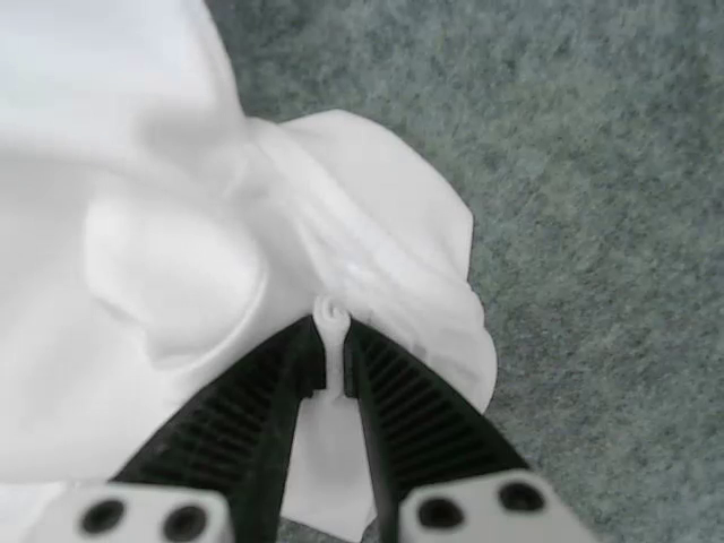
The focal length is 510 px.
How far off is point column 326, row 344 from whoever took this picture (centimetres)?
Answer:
12.3
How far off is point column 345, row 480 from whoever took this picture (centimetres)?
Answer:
13.7
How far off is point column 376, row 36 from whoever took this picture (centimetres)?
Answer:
10.2
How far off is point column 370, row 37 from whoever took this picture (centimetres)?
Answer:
10.2
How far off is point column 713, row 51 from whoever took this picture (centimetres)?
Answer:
11.2
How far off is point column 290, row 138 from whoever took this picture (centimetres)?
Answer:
10.5
